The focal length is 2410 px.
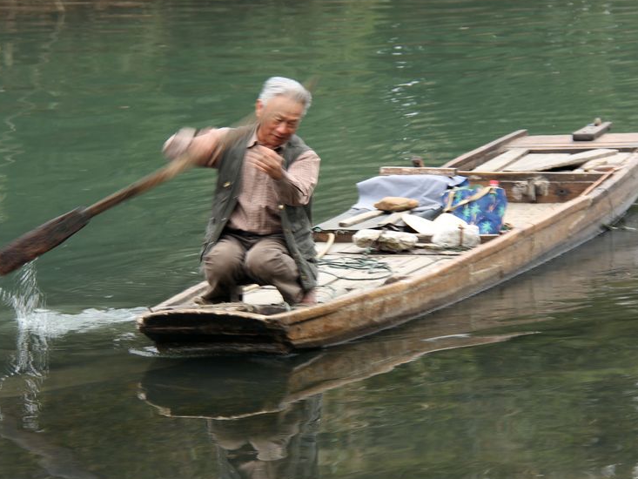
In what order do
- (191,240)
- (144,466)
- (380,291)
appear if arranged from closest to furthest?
(144,466) < (380,291) < (191,240)

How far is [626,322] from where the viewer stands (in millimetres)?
13494

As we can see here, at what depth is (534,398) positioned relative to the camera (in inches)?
449

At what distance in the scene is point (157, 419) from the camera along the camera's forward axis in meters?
11.2

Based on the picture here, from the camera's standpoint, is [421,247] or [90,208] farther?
[421,247]

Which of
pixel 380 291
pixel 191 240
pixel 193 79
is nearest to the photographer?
pixel 380 291

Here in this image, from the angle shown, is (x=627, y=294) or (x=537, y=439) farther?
(x=627, y=294)

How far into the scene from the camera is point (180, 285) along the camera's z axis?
1545 centimetres

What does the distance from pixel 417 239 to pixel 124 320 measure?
75.9 inches

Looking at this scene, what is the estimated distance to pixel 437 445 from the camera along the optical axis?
34.1ft

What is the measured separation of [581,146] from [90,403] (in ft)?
28.7

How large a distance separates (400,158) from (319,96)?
6176 millimetres

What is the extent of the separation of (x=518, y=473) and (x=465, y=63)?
23.0 meters

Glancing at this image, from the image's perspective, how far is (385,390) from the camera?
11738 millimetres

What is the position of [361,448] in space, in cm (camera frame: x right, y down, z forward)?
(18, 90, 1040)

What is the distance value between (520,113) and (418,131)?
7.41 ft

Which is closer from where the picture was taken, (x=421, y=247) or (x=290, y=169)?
(x=290, y=169)

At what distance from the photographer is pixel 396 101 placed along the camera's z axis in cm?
2792

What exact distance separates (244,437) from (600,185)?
6.54 metres

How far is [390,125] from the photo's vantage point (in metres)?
25.3

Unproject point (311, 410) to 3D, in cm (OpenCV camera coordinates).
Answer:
(-4, 81, 1135)

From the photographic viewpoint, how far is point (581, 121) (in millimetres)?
25719

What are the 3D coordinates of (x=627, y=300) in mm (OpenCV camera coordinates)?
(1833, 364, 14283)
